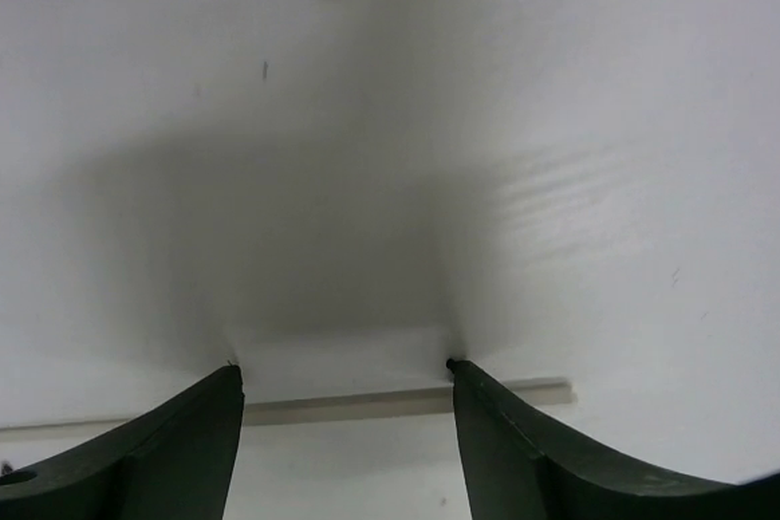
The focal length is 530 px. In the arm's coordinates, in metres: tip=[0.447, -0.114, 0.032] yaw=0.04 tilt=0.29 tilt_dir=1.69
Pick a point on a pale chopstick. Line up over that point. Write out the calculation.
Pale chopstick: pixel (390, 405)
Spot straight below the gripper: (347, 367)
Offset right in the picture ≈ 0.012 m
Offset up in the picture ≈ -0.016 m
Picture right, in the arm's axes = (cos(yaw), sin(yaw)) = (cos(0.04), sin(0.04)) = (0.999, 0.040)
Picture up, in the arm's axes = (-sin(yaw), cos(yaw)) = (-0.040, 0.999)
Move = offset right × picture right + offset up × picture up = 0.012 × (0.999, 0.040) + (-0.016) × (-0.040, 0.999) = (0.013, -0.016) m
Goal = tip + move = (0.447, -0.114) + (0.013, -0.016) = (0.460, -0.130) m
Distance to move = √(0.013² + (-0.016)²) = 0.021 m
Lined up before the move (within 0.02 m)? 0.021 ≥ 0.02, so no
